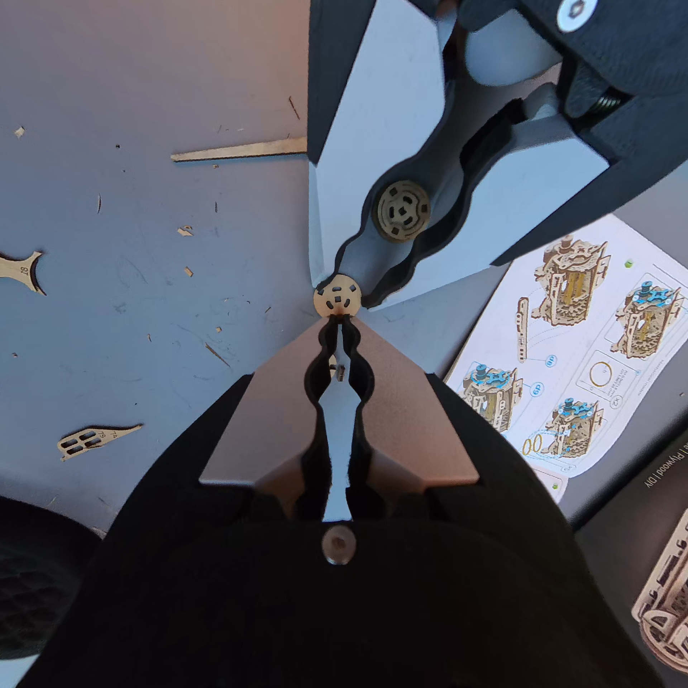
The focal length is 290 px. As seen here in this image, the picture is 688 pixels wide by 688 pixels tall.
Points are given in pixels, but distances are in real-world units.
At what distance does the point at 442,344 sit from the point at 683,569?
213 millimetres

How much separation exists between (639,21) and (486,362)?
0.478 ft

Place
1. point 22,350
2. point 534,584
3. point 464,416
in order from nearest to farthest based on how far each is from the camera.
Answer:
point 534,584
point 464,416
point 22,350

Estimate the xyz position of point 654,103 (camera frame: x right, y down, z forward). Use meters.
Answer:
(0.069, -0.053, 0.064)

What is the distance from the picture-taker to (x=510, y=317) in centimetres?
17.0

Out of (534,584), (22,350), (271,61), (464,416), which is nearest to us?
(534,584)

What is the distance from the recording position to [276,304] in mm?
154

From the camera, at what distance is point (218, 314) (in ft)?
0.499

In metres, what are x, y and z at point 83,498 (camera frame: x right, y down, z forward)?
(-0.162, 0.096, 0.179)

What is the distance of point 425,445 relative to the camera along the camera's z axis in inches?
2.84

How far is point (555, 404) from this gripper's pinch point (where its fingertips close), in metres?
0.156

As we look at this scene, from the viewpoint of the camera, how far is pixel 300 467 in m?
0.068

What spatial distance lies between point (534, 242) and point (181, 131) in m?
0.148

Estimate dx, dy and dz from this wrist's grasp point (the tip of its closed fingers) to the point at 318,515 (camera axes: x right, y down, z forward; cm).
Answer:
(-1.6, 13.2, 4.6)

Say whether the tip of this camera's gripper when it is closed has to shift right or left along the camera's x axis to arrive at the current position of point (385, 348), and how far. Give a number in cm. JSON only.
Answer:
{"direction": "right", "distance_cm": 1.7}

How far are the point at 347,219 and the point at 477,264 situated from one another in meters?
0.051

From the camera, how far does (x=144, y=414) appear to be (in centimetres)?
16.6

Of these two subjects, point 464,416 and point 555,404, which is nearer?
point 464,416

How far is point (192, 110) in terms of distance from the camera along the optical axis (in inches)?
4.81

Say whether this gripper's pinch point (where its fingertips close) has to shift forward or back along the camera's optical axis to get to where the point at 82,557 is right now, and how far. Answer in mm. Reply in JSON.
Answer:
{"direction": "forward", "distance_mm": 27}

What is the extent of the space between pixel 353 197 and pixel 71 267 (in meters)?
0.139

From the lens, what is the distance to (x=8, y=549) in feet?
0.535

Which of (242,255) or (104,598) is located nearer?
(104,598)

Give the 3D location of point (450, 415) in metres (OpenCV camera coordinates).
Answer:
(0.030, 0.020, 0.080)

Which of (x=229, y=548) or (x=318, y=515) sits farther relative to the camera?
(x=318, y=515)

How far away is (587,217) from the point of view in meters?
0.086

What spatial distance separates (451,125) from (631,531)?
0.291 meters
